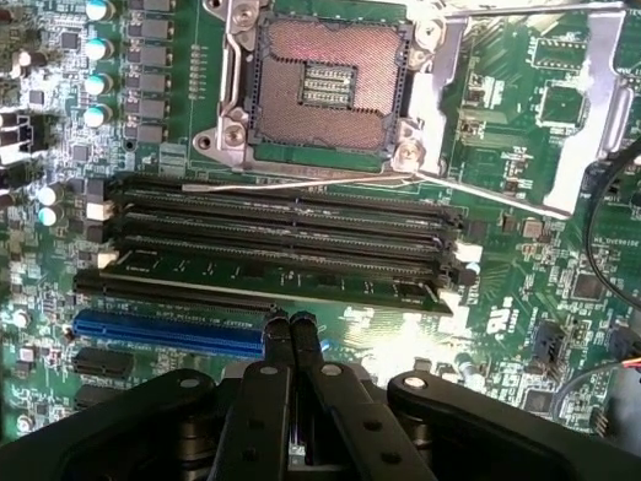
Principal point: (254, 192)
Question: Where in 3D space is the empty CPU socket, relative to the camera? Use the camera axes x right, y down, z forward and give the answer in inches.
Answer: (1.1, -1.7, 7.5)

